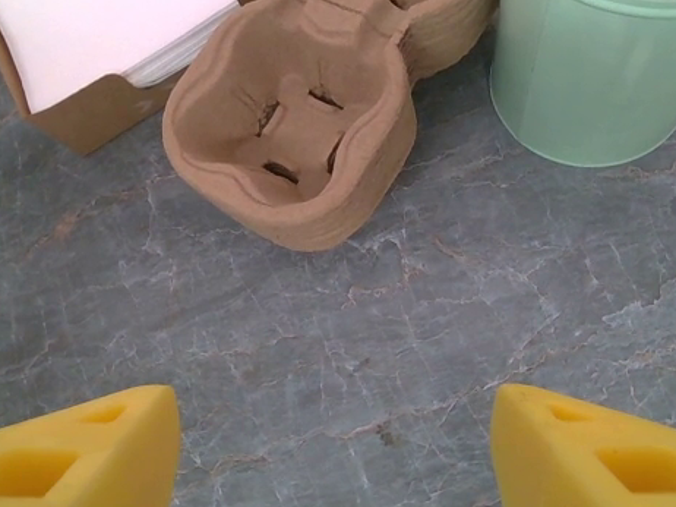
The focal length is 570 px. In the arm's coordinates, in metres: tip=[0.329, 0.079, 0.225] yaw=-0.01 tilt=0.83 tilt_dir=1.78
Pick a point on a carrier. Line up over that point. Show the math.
Carrier: at (327, 126)
Spot straight below the gripper: (430, 406)
Error right in the picture ≈ -0.042 m
Error up in the picture ≈ 0.136 m
Picture right, in the arm's axes = (cos(yaw), sin(yaw)) = (cos(-0.01), sin(-0.01)) = (1.000, -0.010)
Picture up, in the arm's axes = (-sin(yaw), cos(yaw)) = (0.010, 1.000)
Move = error right * picture right + error up * picture up = -0.042 * (1.000, -0.010) + 0.136 * (0.010, 1.000) = (-0.041, 0.136) m
New position = tip + move = (0.329, 0.079) + (-0.041, 0.136) = (0.288, 0.215) m
Distance to move = sqrt((-0.041)^2 + 0.136^2) = 0.142 m
Lined up already (within 0.02 m)? 0.142 >= 0.02, so no
